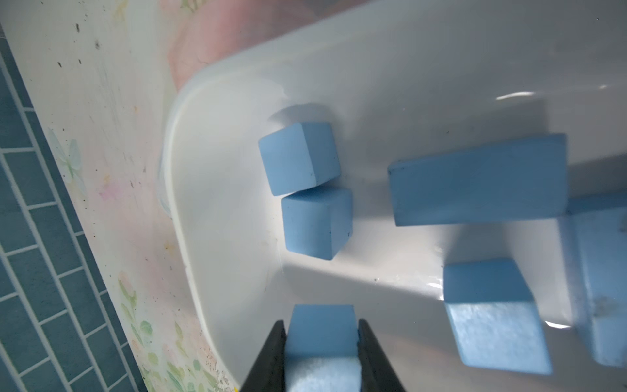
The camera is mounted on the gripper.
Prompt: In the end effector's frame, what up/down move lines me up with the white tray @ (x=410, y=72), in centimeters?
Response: up 9.3 cm

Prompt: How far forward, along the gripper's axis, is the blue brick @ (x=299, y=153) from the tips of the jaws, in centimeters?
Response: 4.3 cm

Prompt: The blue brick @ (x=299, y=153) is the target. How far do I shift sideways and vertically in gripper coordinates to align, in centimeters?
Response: left 0.9 cm and up 6.0 cm

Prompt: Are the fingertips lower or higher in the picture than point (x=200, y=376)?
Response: higher

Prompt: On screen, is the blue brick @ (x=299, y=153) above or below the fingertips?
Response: above

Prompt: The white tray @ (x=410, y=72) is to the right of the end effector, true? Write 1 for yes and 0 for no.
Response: 1

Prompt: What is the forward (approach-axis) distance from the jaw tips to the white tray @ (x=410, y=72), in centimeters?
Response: 5.5 cm

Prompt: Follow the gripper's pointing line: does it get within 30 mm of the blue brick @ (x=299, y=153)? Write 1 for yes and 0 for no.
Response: 0

